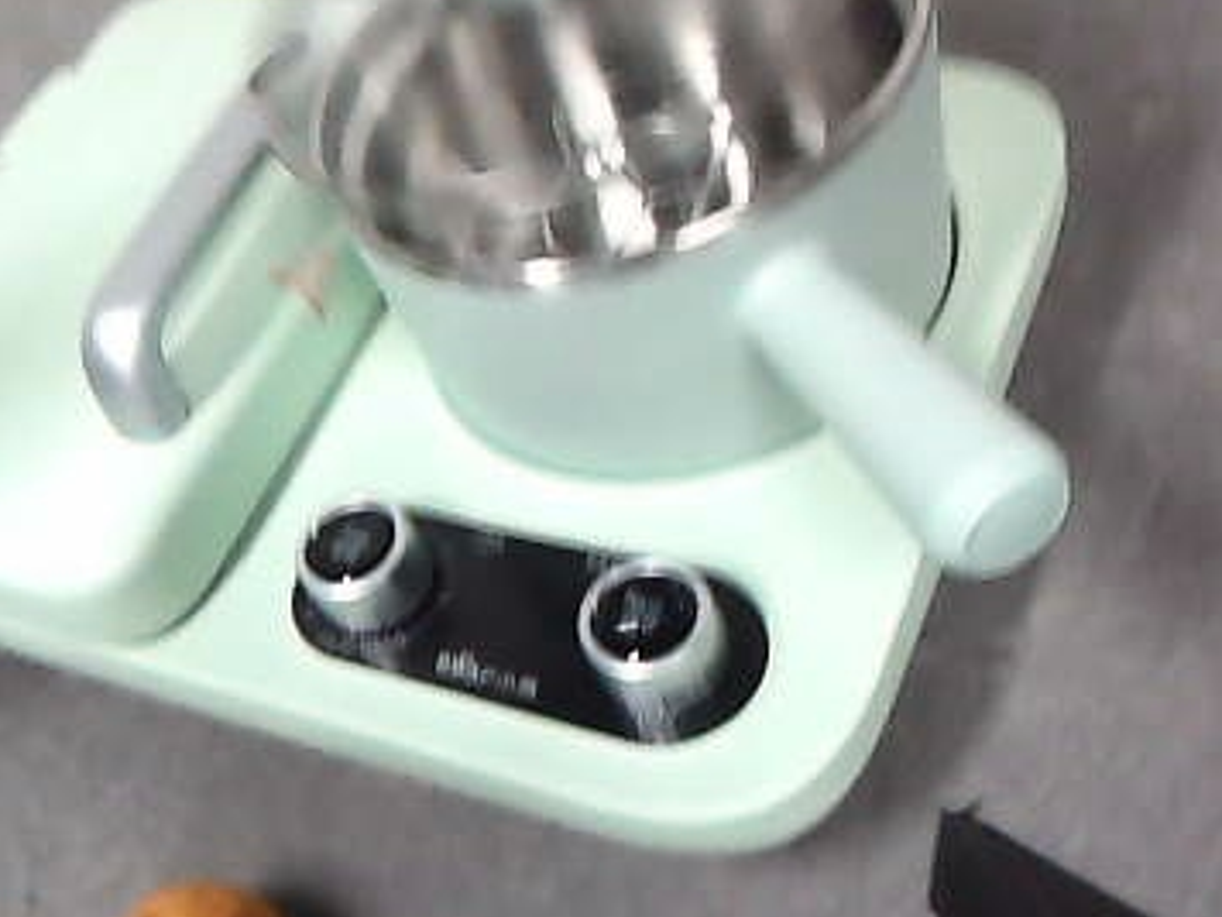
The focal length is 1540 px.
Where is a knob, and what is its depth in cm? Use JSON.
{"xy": [365, 558], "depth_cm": 40.3}
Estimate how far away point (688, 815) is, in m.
0.354
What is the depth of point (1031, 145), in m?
0.429
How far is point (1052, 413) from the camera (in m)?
0.441
